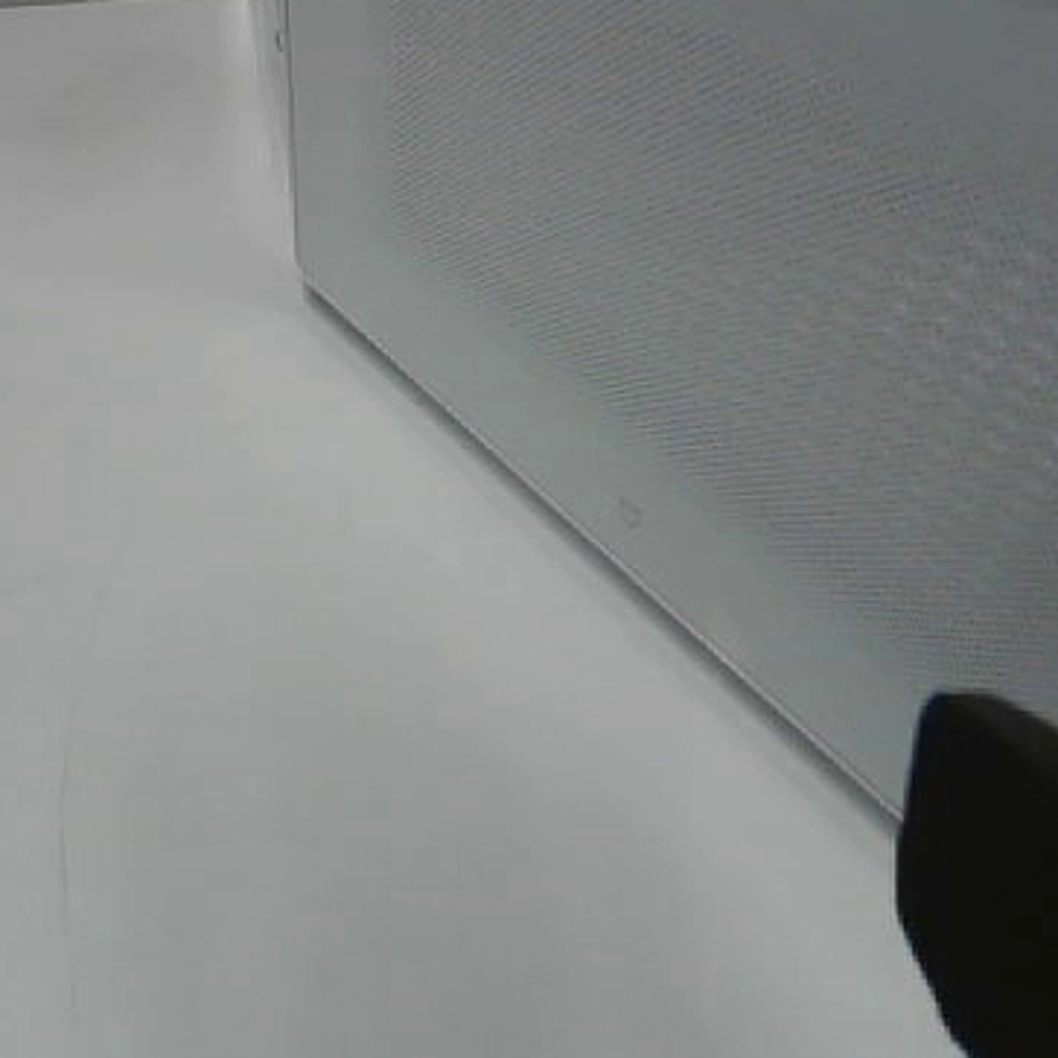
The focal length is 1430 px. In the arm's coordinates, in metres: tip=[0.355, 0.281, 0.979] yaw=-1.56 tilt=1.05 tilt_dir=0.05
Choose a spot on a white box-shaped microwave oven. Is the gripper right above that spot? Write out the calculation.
White box-shaped microwave oven: at (820, 225)
Spot straight below the gripper: below the picture
Offset right in the picture ~ 0.102 m
Offset up in the picture ~ 0.202 m
Picture right, in the arm's axes = (cos(yaw), sin(yaw)) = (cos(-1.56), sin(-1.56)) = (0.011, -1.000)
Picture up, in the arm's axes = (-sin(yaw), cos(yaw)) = (1.000, 0.011)
Move = offset right * picture right + offset up * picture up = 0.102 * (0.011, -1.000) + 0.202 * (1.000, 0.011) = (0.203, -0.100) m
Target = tip + move = (0.355, 0.281) + (0.203, -0.100) = (0.558, 0.181) m
Length of the move = sqrt(0.203**2 + (-0.100)**2) = 0.226 m
Lined up (within 0.02 m)? 0.226 >= 0.02, so no
